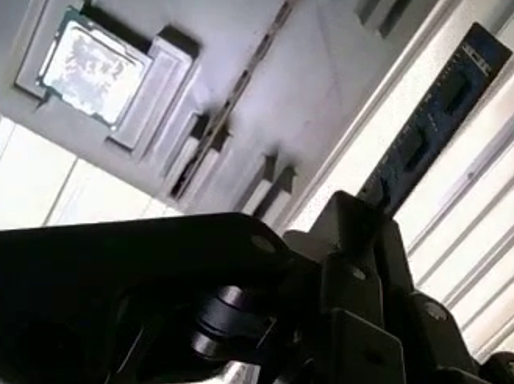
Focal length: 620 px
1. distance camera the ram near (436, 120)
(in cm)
Approx. 14 cm.
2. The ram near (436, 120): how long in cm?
Approx. 5 cm.
